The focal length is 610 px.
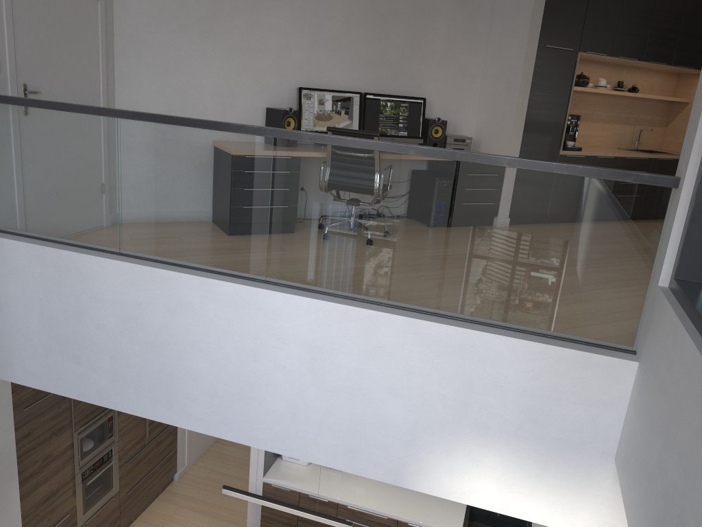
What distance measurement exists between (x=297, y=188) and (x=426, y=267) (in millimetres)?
842

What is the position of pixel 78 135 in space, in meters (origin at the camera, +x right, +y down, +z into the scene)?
(-1.67, -0.78, 3.72)

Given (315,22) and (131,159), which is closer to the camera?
(131,159)

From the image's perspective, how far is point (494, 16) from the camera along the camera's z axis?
256 inches

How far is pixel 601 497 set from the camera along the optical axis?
3212mm

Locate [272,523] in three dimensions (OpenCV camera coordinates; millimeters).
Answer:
(-802, 2653, 6215)

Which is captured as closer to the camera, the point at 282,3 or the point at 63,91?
the point at 63,91

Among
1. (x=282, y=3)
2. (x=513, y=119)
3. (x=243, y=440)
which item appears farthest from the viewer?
(x=513, y=119)

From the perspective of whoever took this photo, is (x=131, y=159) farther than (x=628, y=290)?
Yes

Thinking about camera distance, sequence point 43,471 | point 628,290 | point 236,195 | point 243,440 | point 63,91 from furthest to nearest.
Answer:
point 43,471 → point 63,91 → point 243,440 → point 236,195 → point 628,290

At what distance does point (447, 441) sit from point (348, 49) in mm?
3993

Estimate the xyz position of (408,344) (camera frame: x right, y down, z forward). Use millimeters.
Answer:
(312, 443, 3315)

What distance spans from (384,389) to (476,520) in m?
3.37

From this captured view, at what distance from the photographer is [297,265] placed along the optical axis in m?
3.50

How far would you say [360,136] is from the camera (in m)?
5.18

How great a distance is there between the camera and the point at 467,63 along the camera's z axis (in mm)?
6582

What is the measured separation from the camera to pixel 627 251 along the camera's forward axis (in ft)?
9.72

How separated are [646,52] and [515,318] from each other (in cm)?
527

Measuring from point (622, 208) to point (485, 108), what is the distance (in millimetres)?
4072

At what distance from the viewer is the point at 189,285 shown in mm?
3632

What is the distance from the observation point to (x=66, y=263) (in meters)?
3.86

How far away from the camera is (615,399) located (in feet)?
10.0

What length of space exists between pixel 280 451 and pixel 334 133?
2738 millimetres
